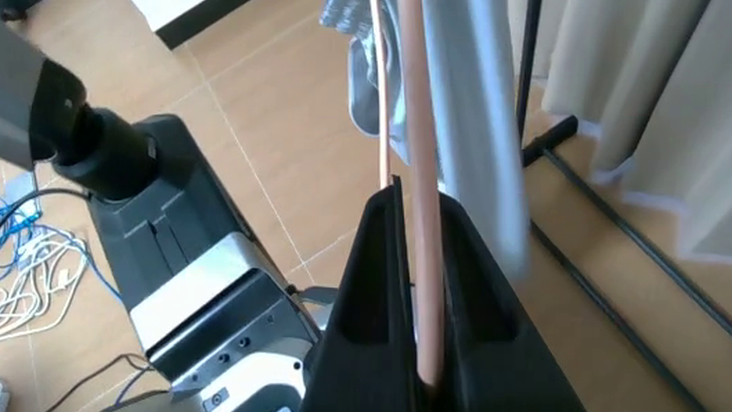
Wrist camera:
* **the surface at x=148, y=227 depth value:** 0.50 m
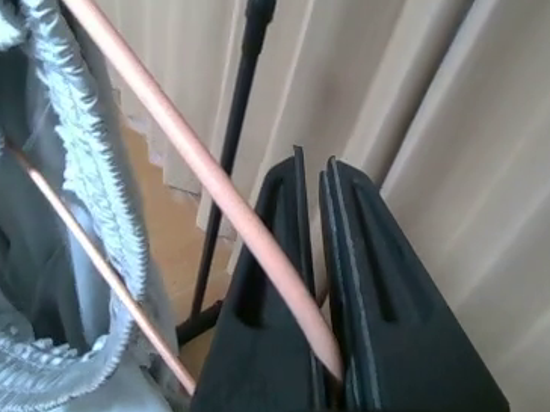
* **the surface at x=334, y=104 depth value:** 0.76 m
